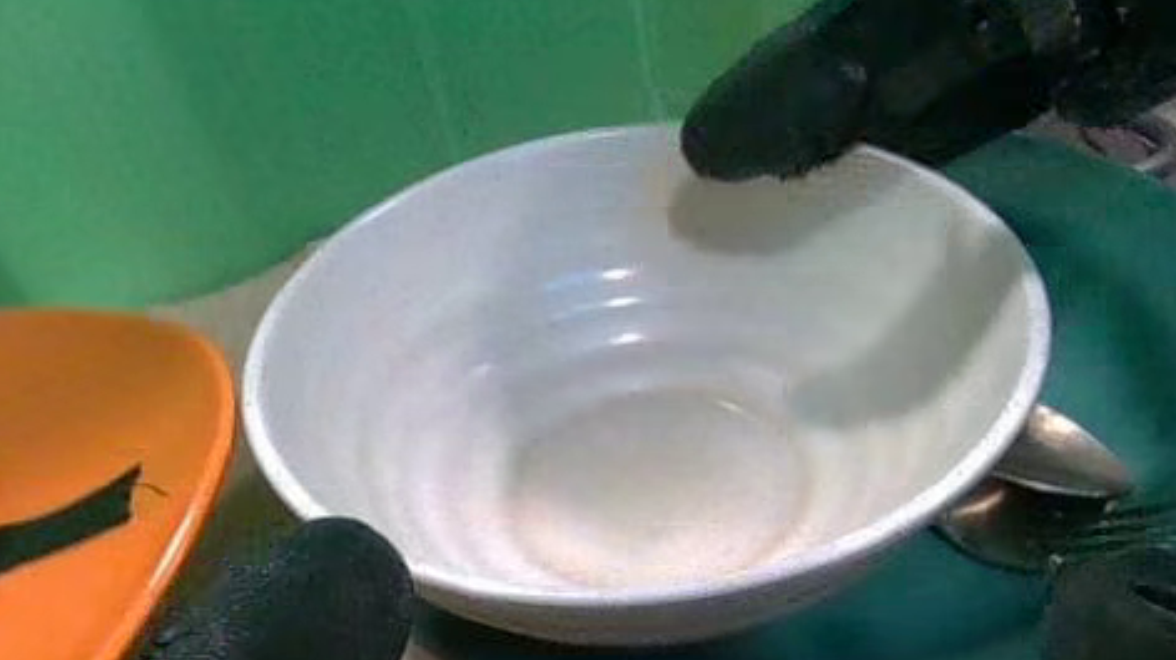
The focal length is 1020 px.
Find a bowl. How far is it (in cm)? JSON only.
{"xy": [636, 399], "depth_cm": 25.4}
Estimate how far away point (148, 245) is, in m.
0.35
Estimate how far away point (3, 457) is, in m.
0.24
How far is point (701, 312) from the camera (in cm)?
25.3
